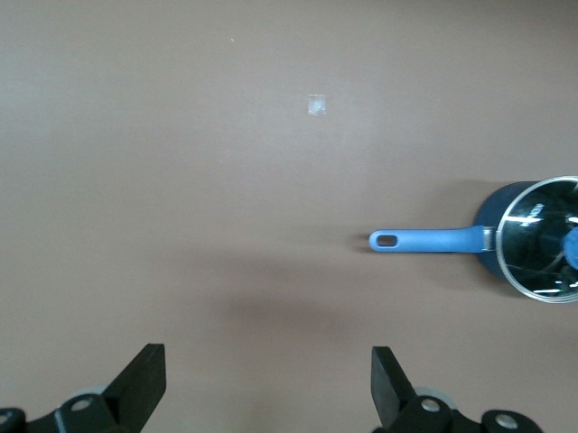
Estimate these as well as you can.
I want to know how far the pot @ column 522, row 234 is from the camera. About 469 mm.
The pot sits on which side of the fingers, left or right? Right.
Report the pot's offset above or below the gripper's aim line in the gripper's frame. 16 mm up.
